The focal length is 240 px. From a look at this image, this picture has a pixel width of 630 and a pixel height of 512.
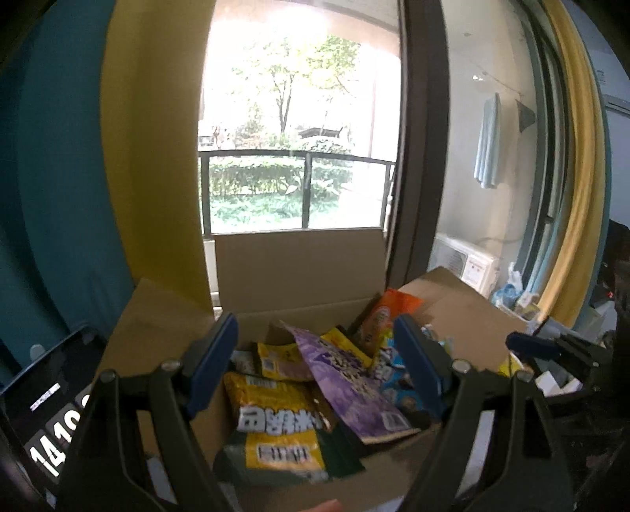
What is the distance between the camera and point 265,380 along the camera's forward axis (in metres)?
0.243

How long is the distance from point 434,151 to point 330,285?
0.275 meters

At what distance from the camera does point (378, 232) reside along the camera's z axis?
38.6cm

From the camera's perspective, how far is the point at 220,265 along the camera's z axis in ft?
1.022

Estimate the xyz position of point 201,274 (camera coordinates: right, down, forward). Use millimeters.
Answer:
(-132, 23, 263)

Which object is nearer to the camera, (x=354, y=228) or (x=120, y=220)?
(x=120, y=220)

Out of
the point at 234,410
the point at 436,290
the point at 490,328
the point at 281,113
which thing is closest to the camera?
the point at 234,410

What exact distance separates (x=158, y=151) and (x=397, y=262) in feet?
1.319

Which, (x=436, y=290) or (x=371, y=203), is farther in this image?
(x=371, y=203)

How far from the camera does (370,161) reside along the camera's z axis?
1900 mm

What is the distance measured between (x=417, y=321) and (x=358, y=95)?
189.6 centimetres

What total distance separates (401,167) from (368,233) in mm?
132

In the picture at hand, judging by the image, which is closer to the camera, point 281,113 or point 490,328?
point 490,328

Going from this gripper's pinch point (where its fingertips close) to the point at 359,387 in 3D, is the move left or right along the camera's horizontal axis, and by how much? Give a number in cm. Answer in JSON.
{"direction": "right", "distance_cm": 4.7}

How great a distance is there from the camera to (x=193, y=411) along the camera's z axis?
6.2 centimetres

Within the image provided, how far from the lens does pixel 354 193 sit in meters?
2.007

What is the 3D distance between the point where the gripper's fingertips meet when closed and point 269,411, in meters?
0.129

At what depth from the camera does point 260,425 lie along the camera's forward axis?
0.165 meters

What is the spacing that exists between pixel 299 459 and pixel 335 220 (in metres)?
1.975

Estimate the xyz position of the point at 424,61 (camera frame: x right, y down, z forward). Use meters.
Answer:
(0.184, -0.319, 0.271)

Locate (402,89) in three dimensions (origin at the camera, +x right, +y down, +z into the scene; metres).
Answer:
(0.156, -0.291, 0.331)

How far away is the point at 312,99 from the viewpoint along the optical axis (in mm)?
1512

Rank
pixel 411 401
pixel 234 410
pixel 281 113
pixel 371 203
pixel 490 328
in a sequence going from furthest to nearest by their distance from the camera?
pixel 371 203, pixel 281 113, pixel 490 328, pixel 411 401, pixel 234 410

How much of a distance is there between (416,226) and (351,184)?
167.8 centimetres

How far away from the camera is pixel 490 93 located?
1041mm

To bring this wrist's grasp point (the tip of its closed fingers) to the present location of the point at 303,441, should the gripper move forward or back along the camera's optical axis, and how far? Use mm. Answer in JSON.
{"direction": "forward", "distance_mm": 30}

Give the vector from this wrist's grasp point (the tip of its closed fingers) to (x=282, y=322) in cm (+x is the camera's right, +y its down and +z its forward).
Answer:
(-4.5, 6.5, 21.4)
